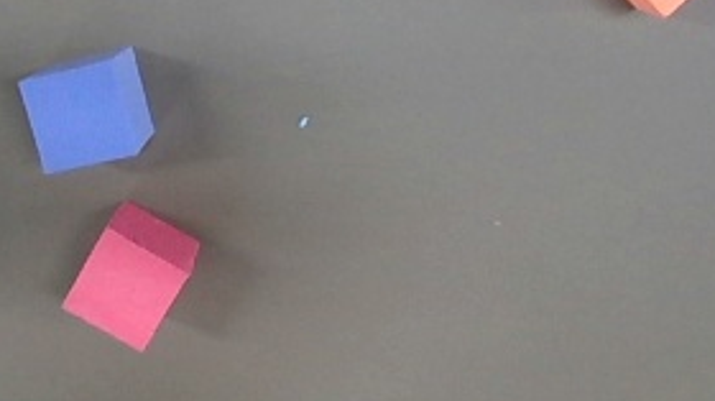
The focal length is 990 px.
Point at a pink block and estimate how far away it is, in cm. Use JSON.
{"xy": [141, 259], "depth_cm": 61.1}
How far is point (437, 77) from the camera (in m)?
0.645
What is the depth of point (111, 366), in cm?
69.1
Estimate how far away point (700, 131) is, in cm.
64.3
